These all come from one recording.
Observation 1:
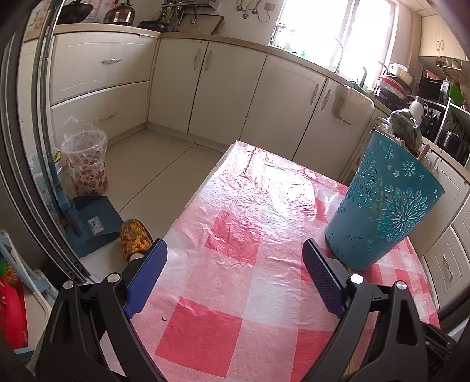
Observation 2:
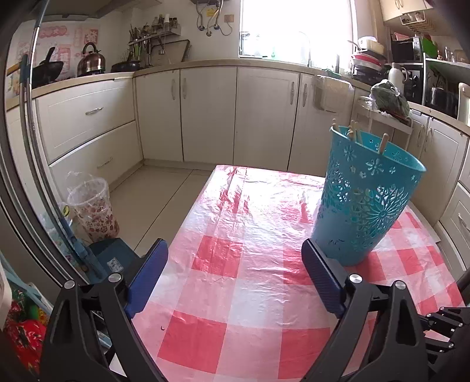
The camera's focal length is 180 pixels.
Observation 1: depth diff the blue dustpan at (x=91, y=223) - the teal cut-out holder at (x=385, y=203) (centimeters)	39.6
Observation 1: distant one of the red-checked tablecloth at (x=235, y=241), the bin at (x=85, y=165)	bin
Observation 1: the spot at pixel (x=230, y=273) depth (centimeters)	15.4
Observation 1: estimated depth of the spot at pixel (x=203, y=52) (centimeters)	85.7
